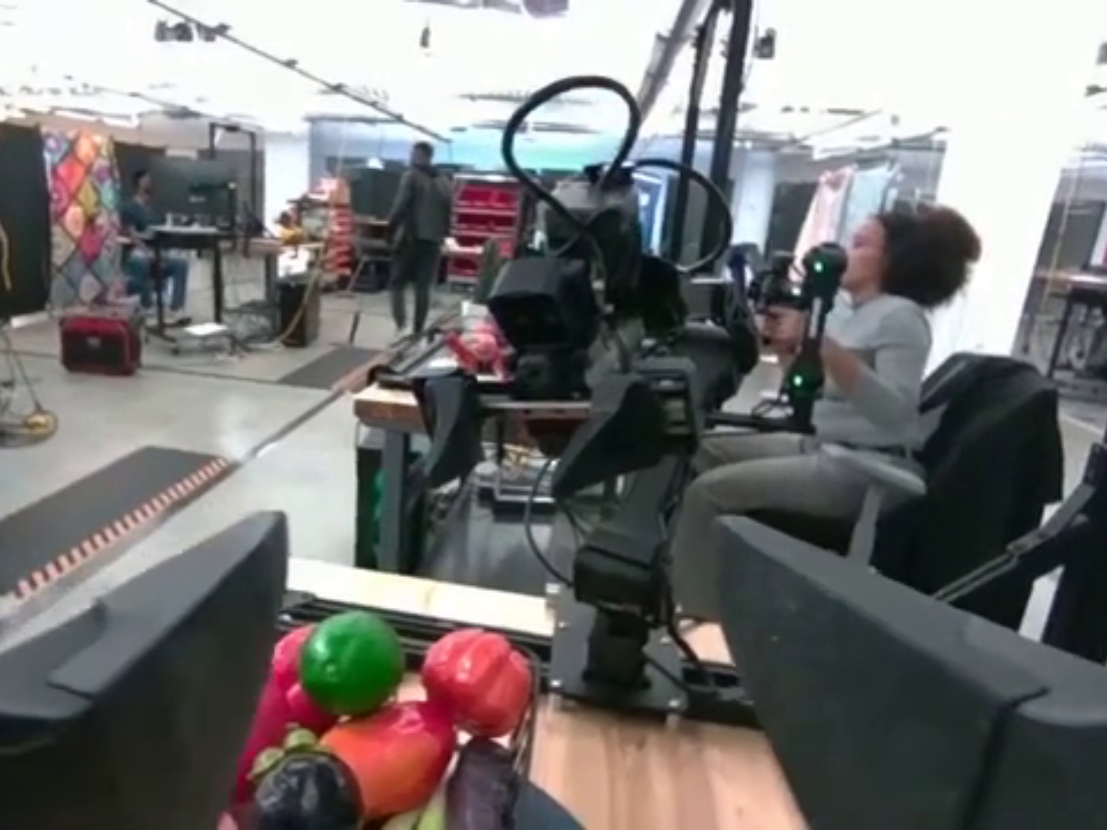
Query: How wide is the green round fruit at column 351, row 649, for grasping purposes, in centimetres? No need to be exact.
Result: 7 cm
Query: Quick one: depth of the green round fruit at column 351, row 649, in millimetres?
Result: 470 mm
